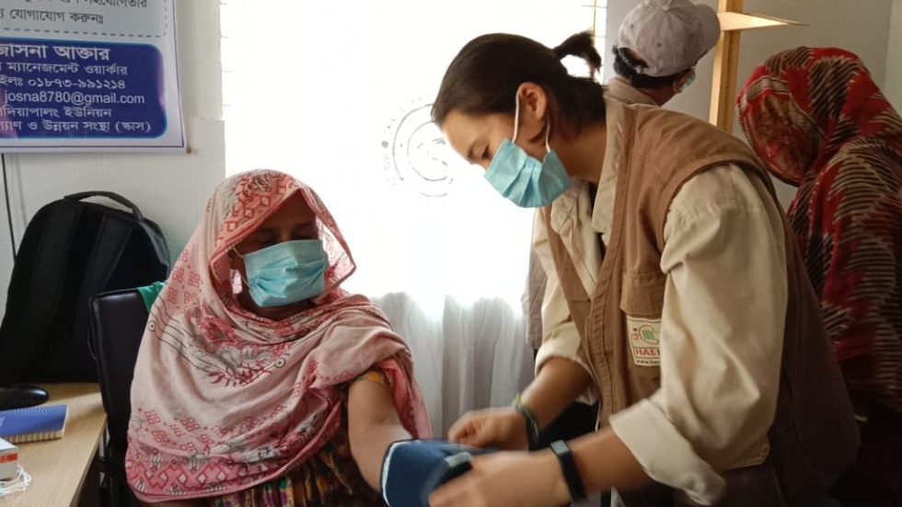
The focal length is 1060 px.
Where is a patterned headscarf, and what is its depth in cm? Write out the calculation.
Location: (250, 361)
Edges: (170, 499), (330, 214)
Size in the image = √((330 − 170)² + (499 − 214)²) = 327 px
True size ≈ 54.2 cm
Depth = focal length × true size ÷ size in the image = 1060 × 54.2 ÷ 327 = 175.7 cm
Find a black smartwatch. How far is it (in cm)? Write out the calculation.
Location: (569, 469)
Edges: (558, 440), (580, 499)
Size in the image = √((580 − 558)² + (499 − 440)²) = 63 px
True size ≈ 6.8 cm
Depth = focal length × true size ÷ size in the image = 1060 × 6.8 ÷ 63 = 114.4 cm
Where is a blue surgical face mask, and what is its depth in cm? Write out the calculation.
Location: (526, 172)
Edges: (501, 144), (553, 200)
Size in the image = √((553 − 501)² + (200 − 144)²) = 76 px
True size ≈ 9.8 cm
Depth = focal length × true size ÷ size in the image = 1060 × 9.8 ÷ 76 = 136.7 cm
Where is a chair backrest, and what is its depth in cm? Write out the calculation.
Location: (116, 357)
Edges: (116, 462), (118, 291)
Size in the image = √((118 − 116)² + (462 − 291)²) = 171 px
True size ≈ 30.1 cm
Depth = focal length × true size ÷ size in the image = 1060 × 30.1 ÷ 171 = 186.6 cm
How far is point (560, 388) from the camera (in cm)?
145.7
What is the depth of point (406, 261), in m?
2.347
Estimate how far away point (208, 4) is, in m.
2.134
